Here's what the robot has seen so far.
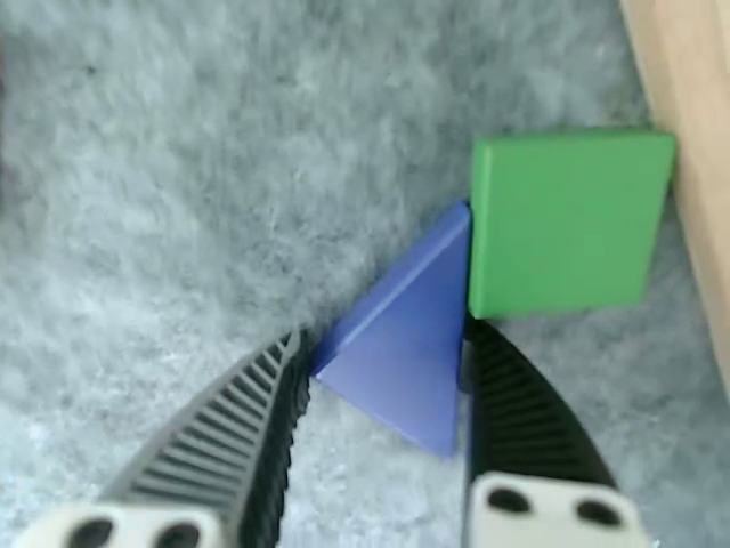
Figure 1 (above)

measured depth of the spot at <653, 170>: 10 cm
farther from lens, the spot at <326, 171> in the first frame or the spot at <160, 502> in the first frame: the spot at <326, 171> in the first frame
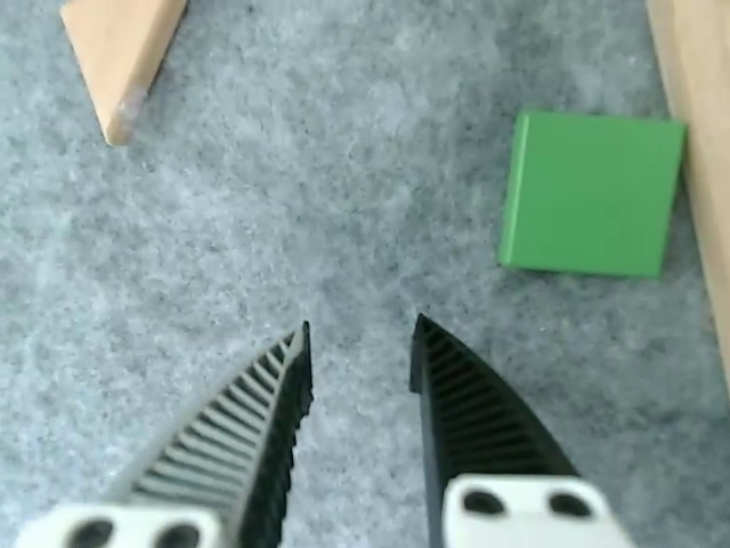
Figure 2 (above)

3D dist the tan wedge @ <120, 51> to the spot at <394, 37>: 7 cm
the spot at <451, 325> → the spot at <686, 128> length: 7 cm
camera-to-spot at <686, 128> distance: 11 cm
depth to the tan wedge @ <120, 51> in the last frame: 13 cm
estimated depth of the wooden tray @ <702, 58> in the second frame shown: 11 cm
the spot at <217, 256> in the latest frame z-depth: 14 cm
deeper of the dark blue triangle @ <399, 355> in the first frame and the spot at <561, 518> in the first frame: the dark blue triangle @ <399, 355> in the first frame
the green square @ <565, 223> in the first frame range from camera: 10 cm
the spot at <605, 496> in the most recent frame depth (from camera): 14 cm
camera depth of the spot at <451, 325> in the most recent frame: 14 cm
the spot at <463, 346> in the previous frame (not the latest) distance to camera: 12 cm
